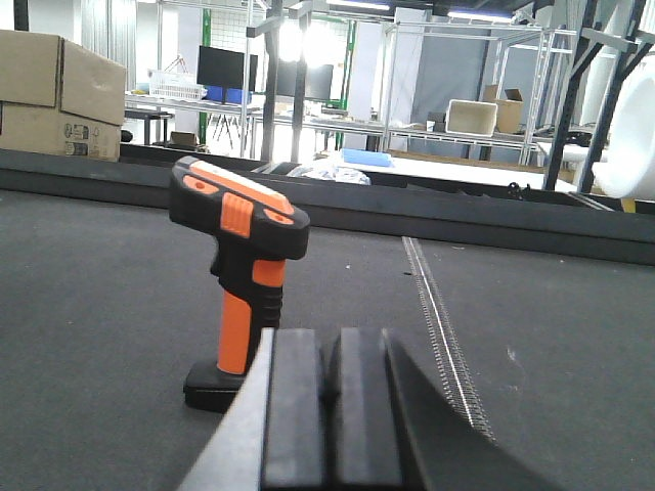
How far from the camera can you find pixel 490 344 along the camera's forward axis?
53.4 centimetres

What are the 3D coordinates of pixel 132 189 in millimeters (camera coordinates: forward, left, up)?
(933, 357, 71)

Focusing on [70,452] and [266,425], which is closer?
[266,425]

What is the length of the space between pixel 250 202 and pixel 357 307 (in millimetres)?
291

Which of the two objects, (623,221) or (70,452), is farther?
(623,221)

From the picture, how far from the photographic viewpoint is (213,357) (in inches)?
17.84

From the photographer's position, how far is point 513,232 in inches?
35.60

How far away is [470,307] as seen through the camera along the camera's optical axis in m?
0.627

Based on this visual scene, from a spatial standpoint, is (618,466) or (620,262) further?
(620,262)

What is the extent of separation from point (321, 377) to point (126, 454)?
28.8 cm

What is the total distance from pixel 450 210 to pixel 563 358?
1.370 ft

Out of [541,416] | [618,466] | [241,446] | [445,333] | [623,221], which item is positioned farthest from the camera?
[623,221]

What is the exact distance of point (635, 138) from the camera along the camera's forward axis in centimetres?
131.5

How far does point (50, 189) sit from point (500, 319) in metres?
0.812

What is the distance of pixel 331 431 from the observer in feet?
0.276

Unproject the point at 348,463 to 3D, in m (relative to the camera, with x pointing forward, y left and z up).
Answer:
(0.078, -0.003, -0.036)

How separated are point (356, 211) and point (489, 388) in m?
0.504

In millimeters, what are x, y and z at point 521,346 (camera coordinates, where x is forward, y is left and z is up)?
(537, -203, -124)

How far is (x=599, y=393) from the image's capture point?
0.459 m

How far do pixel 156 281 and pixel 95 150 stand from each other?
0.608 metres

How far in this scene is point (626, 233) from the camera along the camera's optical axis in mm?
883

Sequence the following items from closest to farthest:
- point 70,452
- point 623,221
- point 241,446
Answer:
point 241,446 → point 70,452 → point 623,221

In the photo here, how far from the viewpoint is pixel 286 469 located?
76 mm
